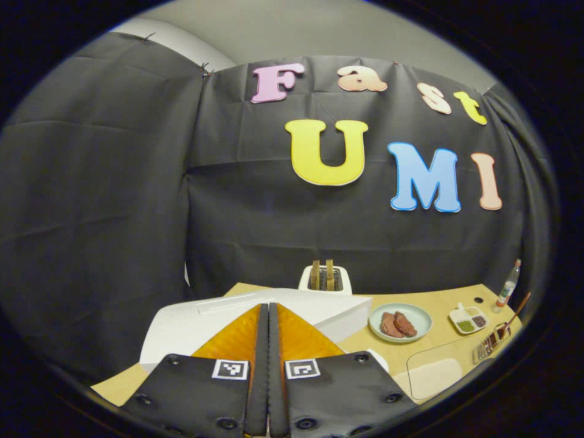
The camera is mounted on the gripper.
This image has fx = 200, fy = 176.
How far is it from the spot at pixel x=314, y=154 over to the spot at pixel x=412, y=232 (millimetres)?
544 millimetres.
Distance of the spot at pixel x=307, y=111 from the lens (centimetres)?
77.4 centimetres.
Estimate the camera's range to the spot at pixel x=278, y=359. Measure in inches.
2.8 inches.
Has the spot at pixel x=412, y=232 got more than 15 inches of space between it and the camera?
Yes.
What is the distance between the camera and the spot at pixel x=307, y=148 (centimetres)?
76.4 centimetres.
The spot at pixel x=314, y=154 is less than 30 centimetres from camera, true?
No.
